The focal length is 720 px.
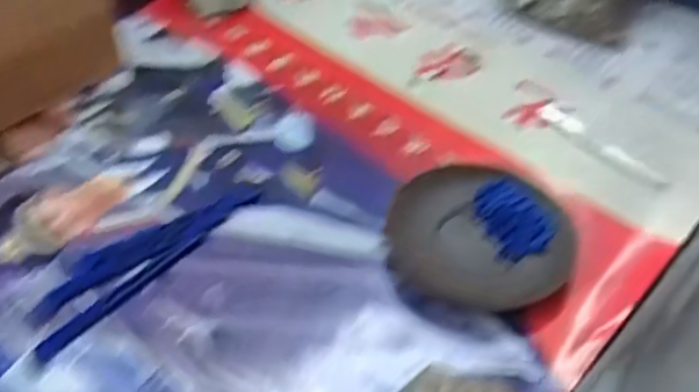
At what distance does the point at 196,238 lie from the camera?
1.465 feet

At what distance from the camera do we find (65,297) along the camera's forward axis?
415mm

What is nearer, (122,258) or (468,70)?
(122,258)

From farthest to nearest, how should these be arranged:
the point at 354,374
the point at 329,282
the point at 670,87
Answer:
1. the point at 670,87
2. the point at 329,282
3. the point at 354,374

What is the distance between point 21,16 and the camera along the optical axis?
46.4cm

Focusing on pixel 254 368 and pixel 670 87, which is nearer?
pixel 254 368

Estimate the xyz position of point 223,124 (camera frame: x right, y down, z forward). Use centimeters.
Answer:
(-9.2, -5.2, 52.6)

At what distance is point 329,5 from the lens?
27.21 inches

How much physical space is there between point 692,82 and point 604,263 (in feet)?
0.781

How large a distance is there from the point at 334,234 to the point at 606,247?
6.60 inches

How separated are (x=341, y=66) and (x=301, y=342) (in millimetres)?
253

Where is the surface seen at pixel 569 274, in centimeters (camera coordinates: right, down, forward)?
(13.2, 4.7, 43.1)

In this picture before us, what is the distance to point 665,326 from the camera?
1.355 ft

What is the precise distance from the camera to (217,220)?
455 millimetres

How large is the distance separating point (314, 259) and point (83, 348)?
141mm

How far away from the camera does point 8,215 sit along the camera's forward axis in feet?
1.493

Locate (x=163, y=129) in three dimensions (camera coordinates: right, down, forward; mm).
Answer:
(-134, -48, 517)

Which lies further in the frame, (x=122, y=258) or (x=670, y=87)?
(x=670, y=87)

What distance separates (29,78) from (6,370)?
8.12 inches

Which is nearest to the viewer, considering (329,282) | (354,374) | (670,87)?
(354,374)

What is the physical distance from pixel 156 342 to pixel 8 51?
22.1cm

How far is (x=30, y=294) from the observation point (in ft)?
1.361

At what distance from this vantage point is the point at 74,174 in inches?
19.18
